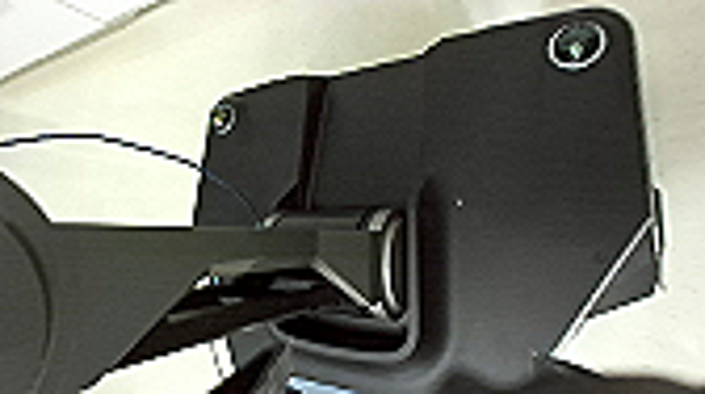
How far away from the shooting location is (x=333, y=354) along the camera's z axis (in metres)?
0.471

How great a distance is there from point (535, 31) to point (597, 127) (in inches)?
5.30

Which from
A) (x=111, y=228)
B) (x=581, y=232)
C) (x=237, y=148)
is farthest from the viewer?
(x=237, y=148)

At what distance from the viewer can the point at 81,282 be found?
176 millimetres

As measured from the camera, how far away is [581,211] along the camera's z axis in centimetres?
39.6

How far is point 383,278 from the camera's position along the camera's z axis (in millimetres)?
388

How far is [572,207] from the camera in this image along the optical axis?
0.400m

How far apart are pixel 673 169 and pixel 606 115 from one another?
10.48 inches

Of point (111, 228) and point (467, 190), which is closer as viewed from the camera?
point (111, 228)

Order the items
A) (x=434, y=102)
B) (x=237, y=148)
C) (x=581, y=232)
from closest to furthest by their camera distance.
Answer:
(x=581, y=232) < (x=434, y=102) < (x=237, y=148)

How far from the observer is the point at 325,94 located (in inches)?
24.66

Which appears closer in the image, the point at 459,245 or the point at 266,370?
the point at 266,370

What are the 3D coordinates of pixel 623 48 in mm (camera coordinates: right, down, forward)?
(283, -156, 396)

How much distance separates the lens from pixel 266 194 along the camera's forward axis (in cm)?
59.2

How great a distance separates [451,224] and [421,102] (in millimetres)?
186

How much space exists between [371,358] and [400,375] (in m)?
0.038

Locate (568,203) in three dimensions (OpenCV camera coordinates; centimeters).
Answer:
(22.9, 0.7, 40.2)

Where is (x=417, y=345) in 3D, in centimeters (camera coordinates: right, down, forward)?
(7.4, 17.0, 43.1)

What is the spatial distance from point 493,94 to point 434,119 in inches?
2.86

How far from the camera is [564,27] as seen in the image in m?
0.420

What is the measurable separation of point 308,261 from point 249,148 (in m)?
0.366

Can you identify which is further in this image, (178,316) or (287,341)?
(287,341)

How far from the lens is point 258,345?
55.4 centimetres
